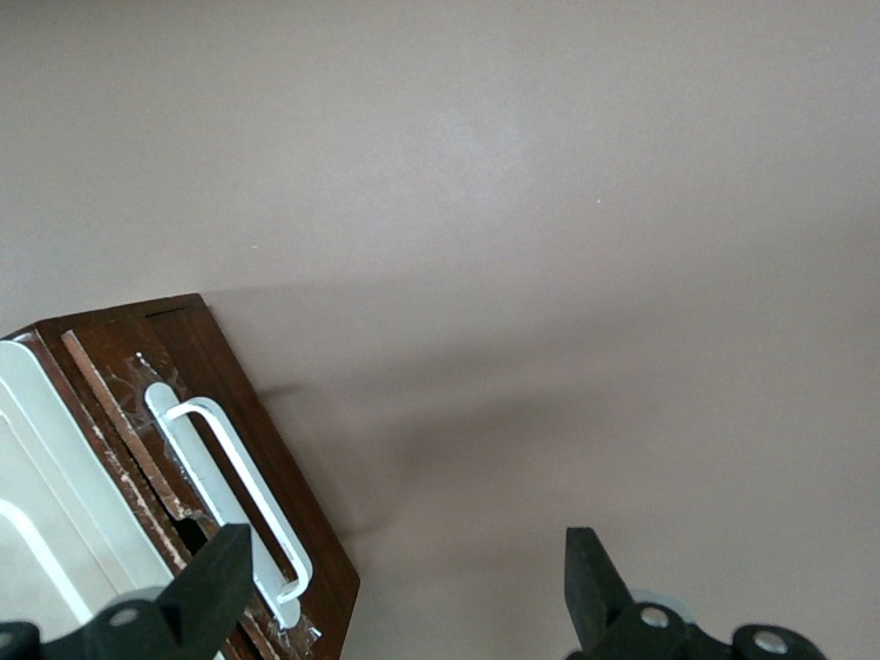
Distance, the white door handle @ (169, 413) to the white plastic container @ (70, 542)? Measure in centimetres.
10.0 centimeters
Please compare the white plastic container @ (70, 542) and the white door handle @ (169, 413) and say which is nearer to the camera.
The white plastic container
